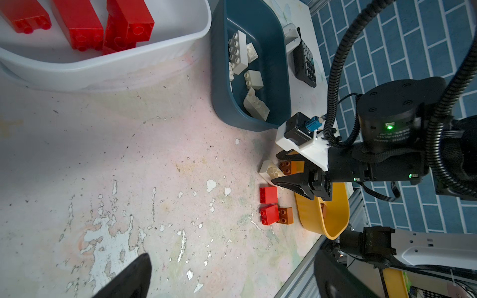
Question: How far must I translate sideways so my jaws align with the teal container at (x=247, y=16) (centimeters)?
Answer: Right: 4 centimeters

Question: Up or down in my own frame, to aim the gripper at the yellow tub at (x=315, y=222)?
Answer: Down

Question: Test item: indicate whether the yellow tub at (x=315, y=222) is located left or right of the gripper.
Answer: Right

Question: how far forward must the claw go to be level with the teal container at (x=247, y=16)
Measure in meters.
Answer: 0.39 meters

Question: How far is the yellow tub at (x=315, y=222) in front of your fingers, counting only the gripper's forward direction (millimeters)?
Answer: 228 millimeters

